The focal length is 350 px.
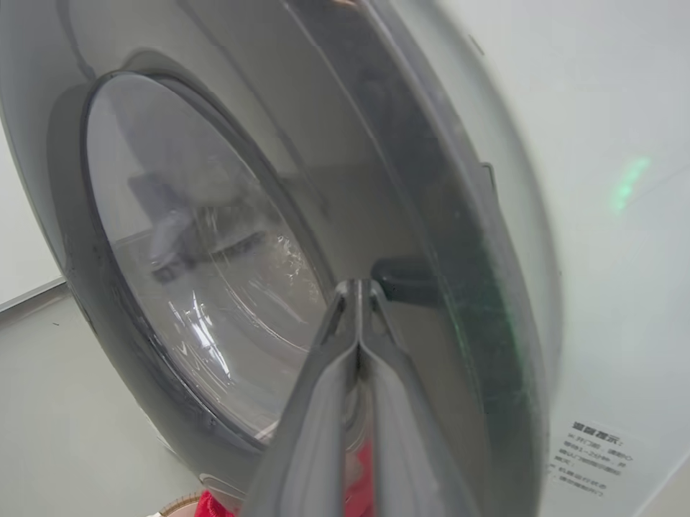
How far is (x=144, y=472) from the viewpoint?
53.2 cm

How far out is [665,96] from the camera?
10.2 cm

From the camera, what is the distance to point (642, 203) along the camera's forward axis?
0.116 meters

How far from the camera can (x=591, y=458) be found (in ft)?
0.496

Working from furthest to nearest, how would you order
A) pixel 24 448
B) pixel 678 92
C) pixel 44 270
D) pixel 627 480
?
pixel 44 270, pixel 24 448, pixel 627 480, pixel 678 92

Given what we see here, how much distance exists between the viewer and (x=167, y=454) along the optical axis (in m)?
0.562

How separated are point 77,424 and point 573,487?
0.792 m

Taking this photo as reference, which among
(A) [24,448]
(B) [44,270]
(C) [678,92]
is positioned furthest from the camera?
(B) [44,270]

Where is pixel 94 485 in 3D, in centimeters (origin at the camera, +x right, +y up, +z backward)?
(-40.0, -36.1, -51.4)

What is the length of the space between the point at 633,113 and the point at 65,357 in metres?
1.038

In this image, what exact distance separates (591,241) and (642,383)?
0.060m

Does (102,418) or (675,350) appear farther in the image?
(102,418)

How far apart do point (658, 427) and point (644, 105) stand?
0.392ft

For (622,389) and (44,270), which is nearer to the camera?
(622,389)

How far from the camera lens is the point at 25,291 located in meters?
0.830

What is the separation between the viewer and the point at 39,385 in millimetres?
703

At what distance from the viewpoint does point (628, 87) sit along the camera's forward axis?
0.355 ft

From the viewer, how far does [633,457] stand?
137 millimetres

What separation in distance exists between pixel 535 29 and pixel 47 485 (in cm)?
80.2

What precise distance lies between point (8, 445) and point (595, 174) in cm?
90.2

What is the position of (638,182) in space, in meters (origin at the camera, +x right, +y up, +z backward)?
(0.097, 0.025, -0.115)

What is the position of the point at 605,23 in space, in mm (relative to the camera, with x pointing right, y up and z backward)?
(78, 71, -106)
